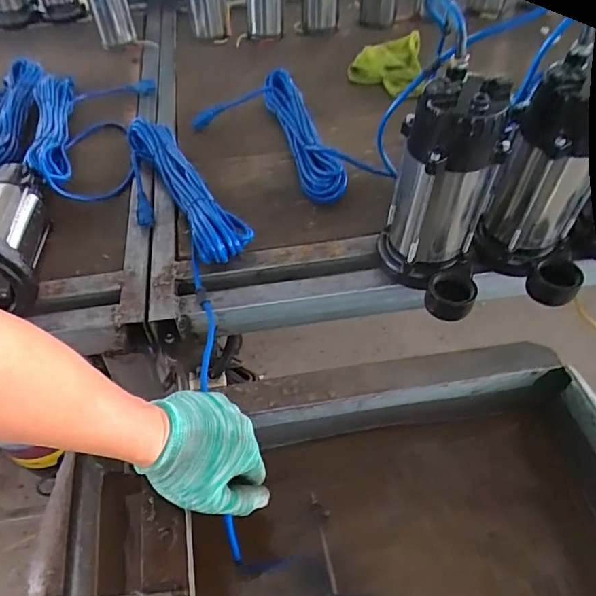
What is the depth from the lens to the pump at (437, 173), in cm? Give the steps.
Edge pixels: (486, 76), (434, 317)
Physical size parallel to the image plane: about 28.0 cm
Apparent size = sqrt((486 - 434)^2 + (317 - 76)^2) = 247 px
Focal length: about 490 px
Depth = focal length * physical size / apparent size = 490 * 28.0 / 247 = 55.5 cm
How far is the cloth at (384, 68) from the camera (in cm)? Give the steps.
Edge pixels: (347, 67), (421, 67)
Physical size parallel to the image plane: about 15.2 cm
Apparent size = 421 - 347 = 74 px
Depth = focal length * physical size / apparent size = 490 * 15.2 / 74 = 100.6 cm
